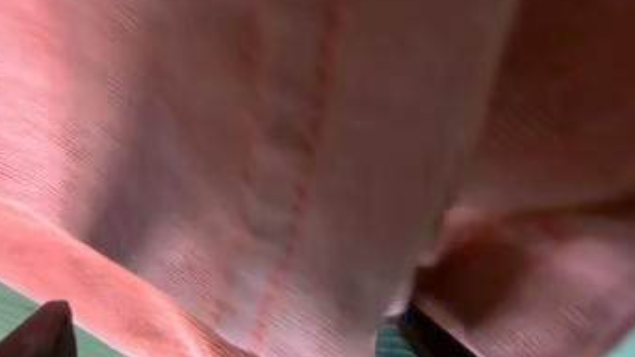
What's the distance from my viewpoint to the surface at [6, 290]?
A) 4.2 in
B) 6.4 in
C) 2.8 in
-> B
Give me the direct distance from the surface at [630, 66] to the surface at [556, 277].
A) 1.8 in
B) 1.3 in
-> B
How far does the surface at [570, 34] lie from the point of view of this shot?
A) 5.3 in
B) 19.9 in
C) 10.3 in
D) 2.7 in
-> D
From where this photo was taken, how far away is the surface at [630, 66]?
A) 1.7 in
B) 2.8 in
C) 4.4 in
-> B
the surface at [2, 248] vs the surface at [556, 277], which is further away
A) the surface at [2, 248]
B) the surface at [556, 277]
-> A
Depth of the surface at [483, 277] from the viewer?
A) 6.6 in
B) 2.1 in
C) 3.7 in
-> C
Give the depth of the surface at [420, 244] relative to the camera.
A) 3.6 in
B) 1.7 in
-> A
